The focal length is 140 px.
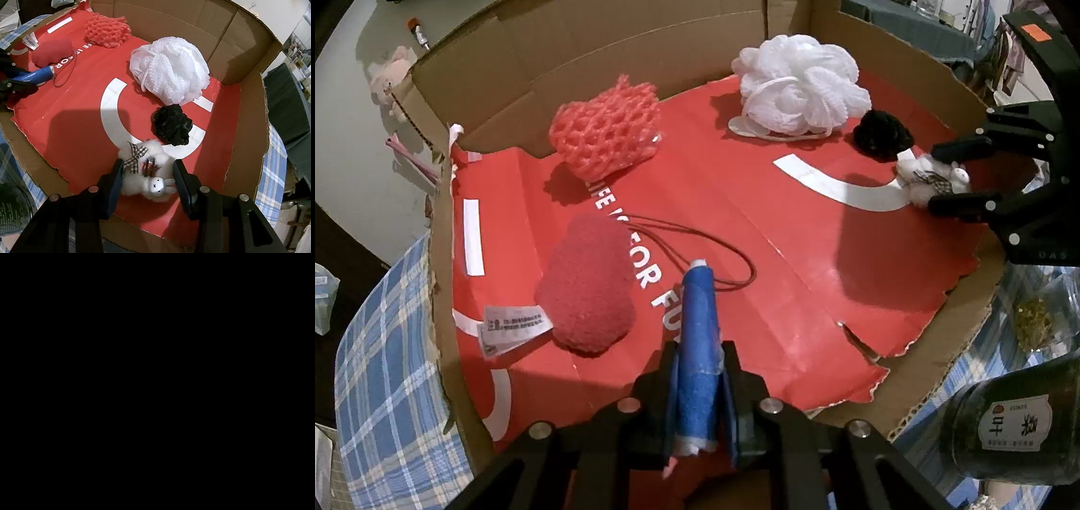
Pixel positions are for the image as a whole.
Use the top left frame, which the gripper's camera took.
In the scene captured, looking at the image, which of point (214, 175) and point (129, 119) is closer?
point (214, 175)

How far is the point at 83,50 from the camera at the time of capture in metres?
0.189

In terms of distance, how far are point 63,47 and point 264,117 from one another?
28.2cm

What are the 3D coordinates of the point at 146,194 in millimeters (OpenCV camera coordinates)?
(-7, 56, 102)

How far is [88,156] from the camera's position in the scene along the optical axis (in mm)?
123

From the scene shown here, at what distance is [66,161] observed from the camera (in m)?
0.113

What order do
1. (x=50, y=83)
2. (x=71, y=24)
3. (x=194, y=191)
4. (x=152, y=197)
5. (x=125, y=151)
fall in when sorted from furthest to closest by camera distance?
1. (x=71, y=24)
2. (x=50, y=83)
3. (x=125, y=151)
4. (x=152, y=197)
5. (x=194, y=191)

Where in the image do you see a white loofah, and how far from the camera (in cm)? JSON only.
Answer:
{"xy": [171, 70], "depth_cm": 13.1}

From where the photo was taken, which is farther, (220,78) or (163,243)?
(220,78)

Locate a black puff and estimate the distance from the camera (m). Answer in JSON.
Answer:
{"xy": [171, 125], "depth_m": 0.131}

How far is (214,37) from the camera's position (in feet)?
0.546

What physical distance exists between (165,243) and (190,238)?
0.080ft

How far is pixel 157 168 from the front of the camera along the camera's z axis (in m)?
0.116

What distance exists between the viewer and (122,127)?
14.5 cm

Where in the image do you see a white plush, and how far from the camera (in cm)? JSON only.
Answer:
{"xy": [147, 175], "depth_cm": 11.0}

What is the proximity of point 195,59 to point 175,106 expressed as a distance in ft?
0.190

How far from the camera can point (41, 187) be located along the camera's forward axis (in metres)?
0.068

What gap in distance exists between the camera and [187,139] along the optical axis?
0.140 meters

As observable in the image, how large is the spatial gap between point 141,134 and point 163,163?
0.044m

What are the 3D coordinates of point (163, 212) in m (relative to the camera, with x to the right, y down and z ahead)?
(0.009, 0.083, 0.116)
